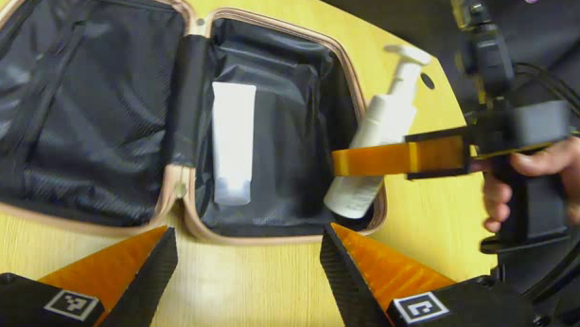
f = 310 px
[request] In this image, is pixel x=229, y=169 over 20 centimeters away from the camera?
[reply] Yes.
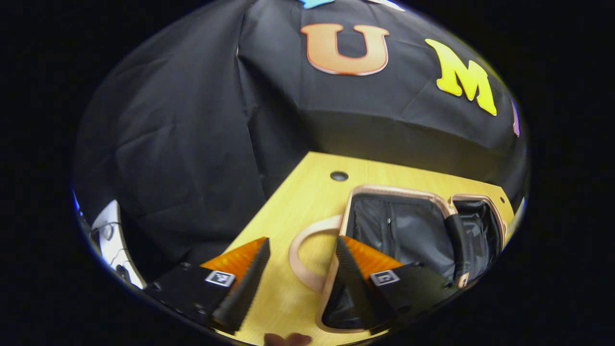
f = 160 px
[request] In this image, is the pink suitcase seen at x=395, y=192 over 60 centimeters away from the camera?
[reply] No.
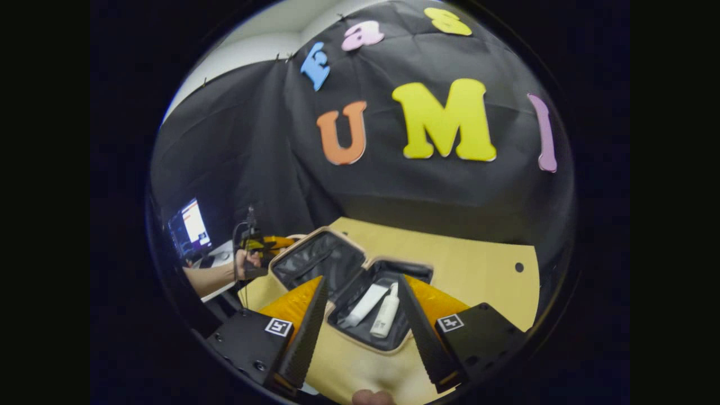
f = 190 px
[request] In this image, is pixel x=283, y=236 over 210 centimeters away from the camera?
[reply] No.
